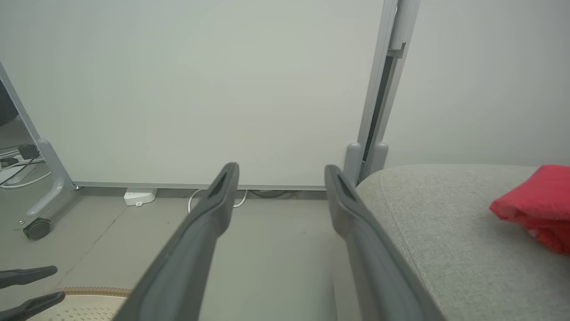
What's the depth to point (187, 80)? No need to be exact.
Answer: Roughly 54 centimetres from the viewpoint.
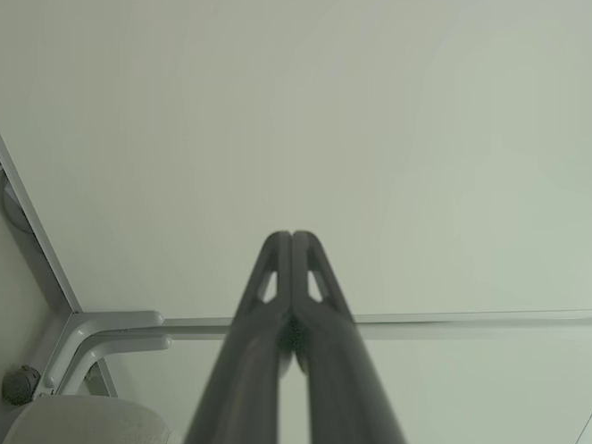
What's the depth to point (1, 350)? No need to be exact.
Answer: Roughly 77 centimetres from the viewpoint.
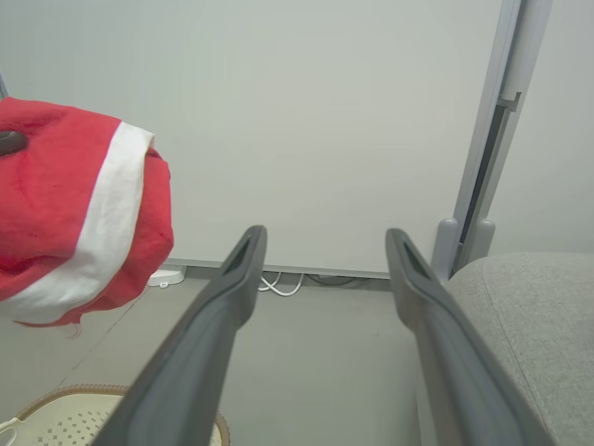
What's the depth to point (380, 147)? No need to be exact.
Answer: Roughly 58 centimetres from the viewpoint.
